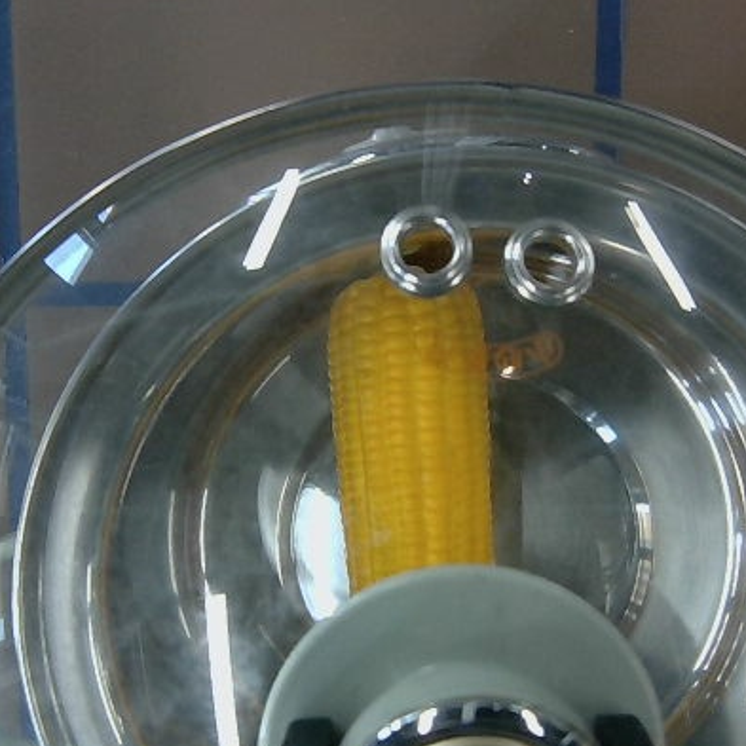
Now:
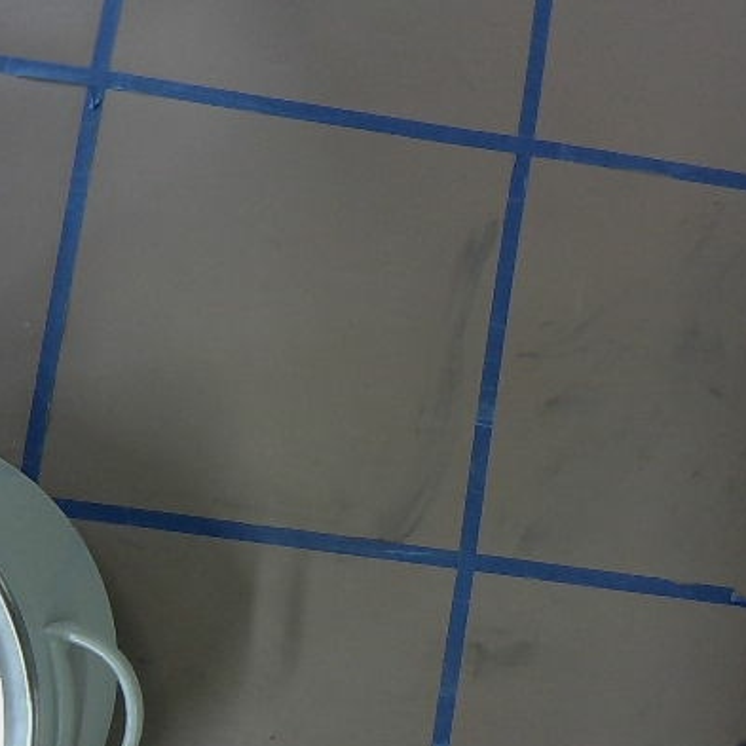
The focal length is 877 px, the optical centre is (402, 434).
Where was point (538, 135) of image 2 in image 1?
out of view
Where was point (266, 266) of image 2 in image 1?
out of view
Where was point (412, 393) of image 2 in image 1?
out of view
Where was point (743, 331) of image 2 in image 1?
out of view
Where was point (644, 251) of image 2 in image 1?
out of view
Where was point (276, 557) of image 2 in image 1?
out of view
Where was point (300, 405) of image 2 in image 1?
out of view
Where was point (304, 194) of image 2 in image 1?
out of view
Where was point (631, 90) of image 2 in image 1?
out of view
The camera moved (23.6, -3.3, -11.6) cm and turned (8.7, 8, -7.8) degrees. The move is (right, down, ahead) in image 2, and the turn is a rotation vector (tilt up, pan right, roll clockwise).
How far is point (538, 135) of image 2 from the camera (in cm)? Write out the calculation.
Same point in image 1: out of view, so can't triangulate
Depth by eye ~ 50.1 cm
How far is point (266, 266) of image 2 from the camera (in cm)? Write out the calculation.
Same point in image 1: out of view, so can't triangulate
Depth by eye ~ 48.9 cm
